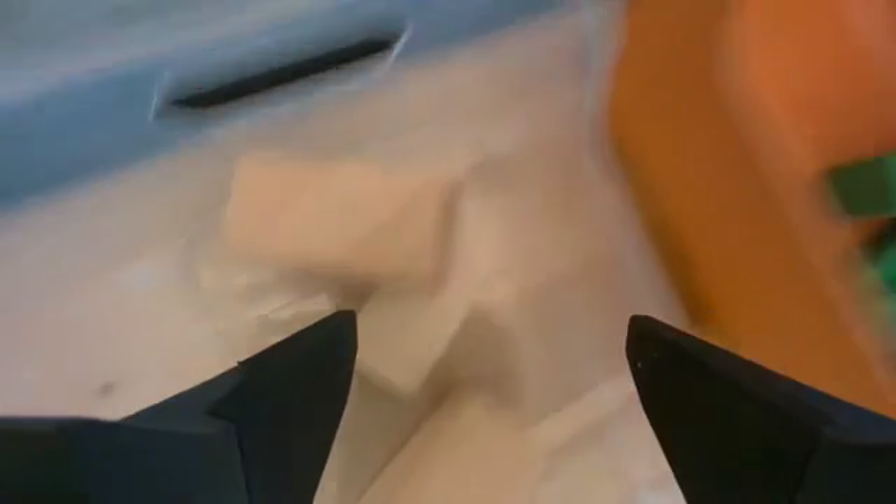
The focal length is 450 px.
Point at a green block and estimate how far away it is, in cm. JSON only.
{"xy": [863, 181], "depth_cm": 18.3}
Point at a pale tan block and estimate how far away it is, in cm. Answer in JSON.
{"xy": [468, 461], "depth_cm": 14.0}
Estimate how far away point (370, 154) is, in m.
0.17
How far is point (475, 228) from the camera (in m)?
0.17
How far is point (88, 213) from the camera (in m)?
0.15
